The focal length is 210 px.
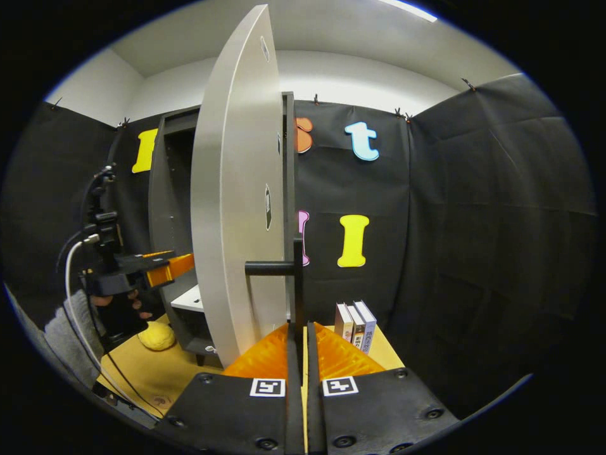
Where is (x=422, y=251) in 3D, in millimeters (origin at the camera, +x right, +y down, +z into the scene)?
(601, 131, 896)

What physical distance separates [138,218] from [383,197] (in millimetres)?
1287

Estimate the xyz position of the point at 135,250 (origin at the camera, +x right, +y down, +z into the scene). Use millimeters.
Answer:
(-907, 135, 822)

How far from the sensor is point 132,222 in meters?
0.809

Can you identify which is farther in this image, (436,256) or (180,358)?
(436,256)

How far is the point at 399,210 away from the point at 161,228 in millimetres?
1033

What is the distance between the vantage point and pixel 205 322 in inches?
25.83

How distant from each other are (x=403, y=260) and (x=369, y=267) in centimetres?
20.1

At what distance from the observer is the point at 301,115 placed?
0.928 metres

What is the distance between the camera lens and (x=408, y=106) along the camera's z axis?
96.6cm

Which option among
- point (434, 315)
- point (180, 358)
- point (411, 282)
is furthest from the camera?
point (411, 282)

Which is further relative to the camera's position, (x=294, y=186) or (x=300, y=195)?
(x=300, y=195)

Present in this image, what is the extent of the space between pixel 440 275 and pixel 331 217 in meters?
0.619

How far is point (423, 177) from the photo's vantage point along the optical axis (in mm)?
880

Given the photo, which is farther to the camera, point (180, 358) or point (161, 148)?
point (180, 358)

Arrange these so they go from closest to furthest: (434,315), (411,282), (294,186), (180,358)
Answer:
(294,186) < (180,358) < (434,315) < (411,282)

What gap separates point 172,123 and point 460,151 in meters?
1.069

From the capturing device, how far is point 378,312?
1030 mm

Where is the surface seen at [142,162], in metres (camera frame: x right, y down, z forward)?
(-0.872, -0.412, 0.802)

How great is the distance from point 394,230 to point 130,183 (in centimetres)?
146.4

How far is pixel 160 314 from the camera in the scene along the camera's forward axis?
0.890 meters

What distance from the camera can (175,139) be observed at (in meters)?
0.480

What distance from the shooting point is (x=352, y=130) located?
0.940 meters
